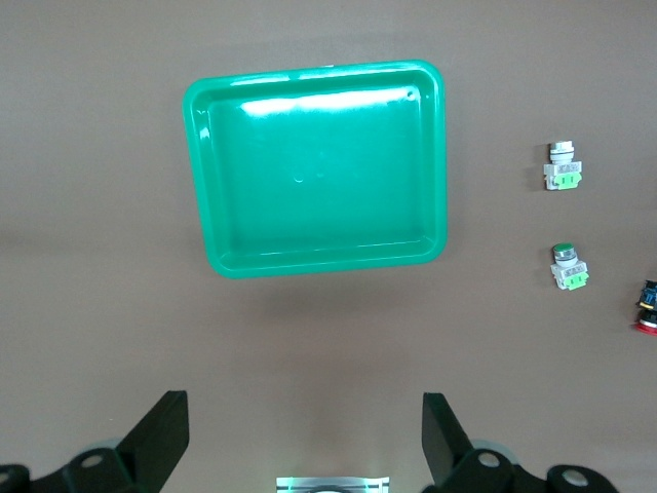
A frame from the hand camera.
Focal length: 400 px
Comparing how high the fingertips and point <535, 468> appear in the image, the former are higher.
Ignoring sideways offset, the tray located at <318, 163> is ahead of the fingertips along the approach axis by 0.40 metres.
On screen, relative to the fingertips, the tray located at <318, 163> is higher.
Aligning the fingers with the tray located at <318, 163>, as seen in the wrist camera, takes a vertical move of 0.15 metres up.
